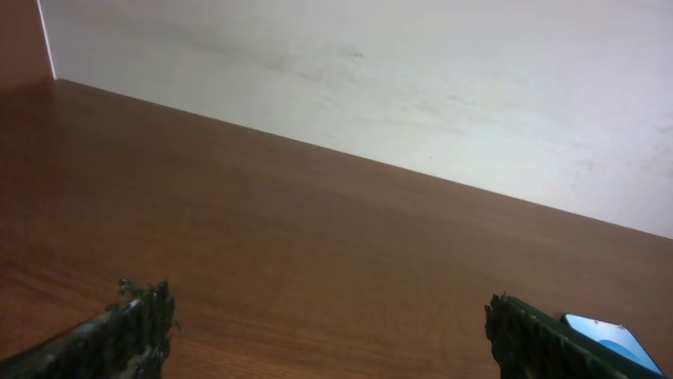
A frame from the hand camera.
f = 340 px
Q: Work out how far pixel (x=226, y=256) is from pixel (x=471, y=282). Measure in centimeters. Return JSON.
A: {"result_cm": 27.6}
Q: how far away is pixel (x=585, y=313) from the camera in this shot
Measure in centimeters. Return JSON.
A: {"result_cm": 39.6}
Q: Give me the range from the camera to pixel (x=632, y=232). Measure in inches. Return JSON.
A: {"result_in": 24.9}
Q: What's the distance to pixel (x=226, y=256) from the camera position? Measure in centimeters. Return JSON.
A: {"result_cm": 34.2}
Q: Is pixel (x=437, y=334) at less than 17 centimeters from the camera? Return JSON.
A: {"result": false}
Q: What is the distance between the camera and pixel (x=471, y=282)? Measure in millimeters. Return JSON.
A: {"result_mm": 396}
